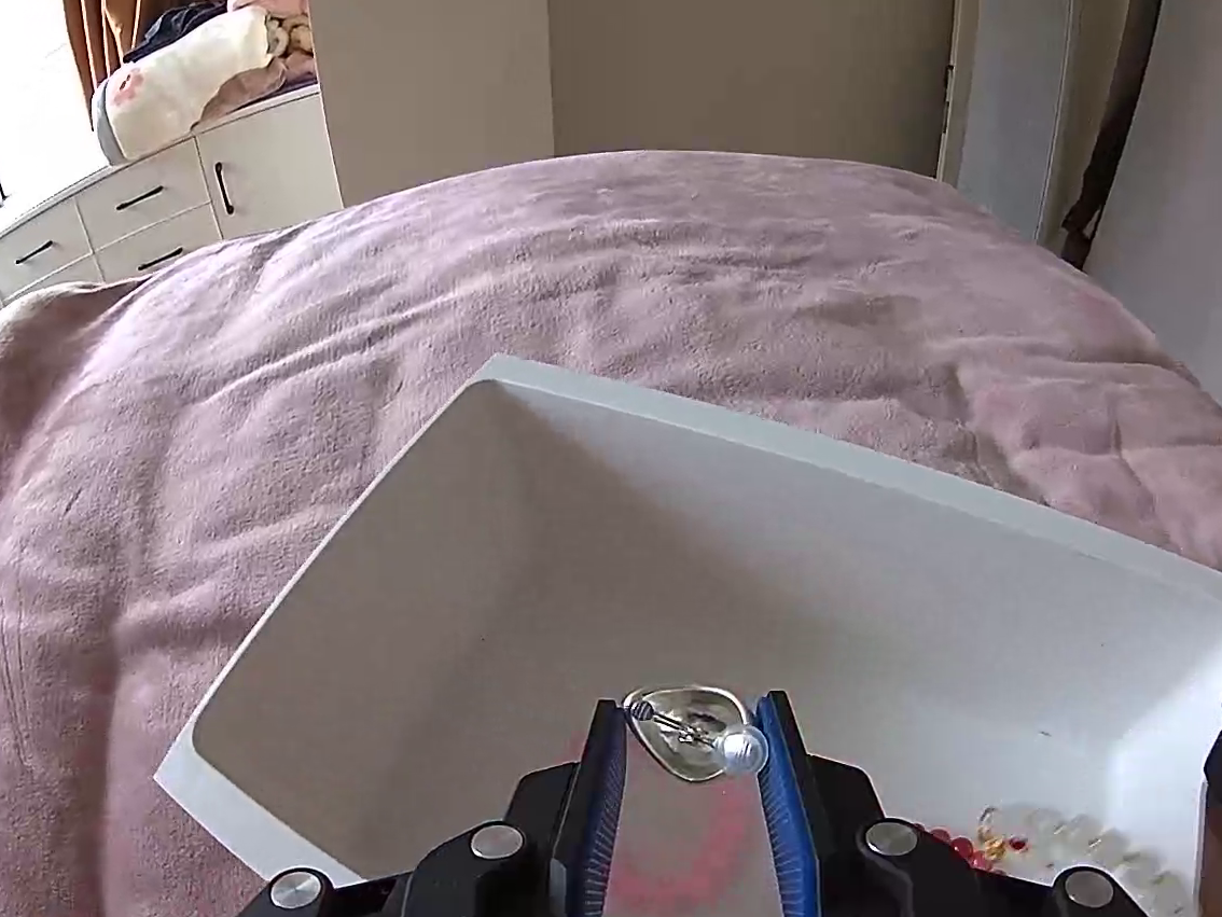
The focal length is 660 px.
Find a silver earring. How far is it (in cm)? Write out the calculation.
Pixel: (692, 744)
Edge pixels: (638, 740), (756, 727)
Size in the image = √((756 − 638)² + (740 − 727)²) = 119 px
Actual size ≈ 2.1 cm
Depth = focal length × actual size ÷ size in the image = 660 × 2.1 ÷ 119 = 11.6 cm
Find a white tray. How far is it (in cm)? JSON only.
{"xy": [783, 467], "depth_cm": 19.8}
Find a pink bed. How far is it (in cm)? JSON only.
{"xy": [137, 510], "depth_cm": 28.2}
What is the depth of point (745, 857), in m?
0.210
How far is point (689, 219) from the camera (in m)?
0.466
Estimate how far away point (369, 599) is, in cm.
19.1
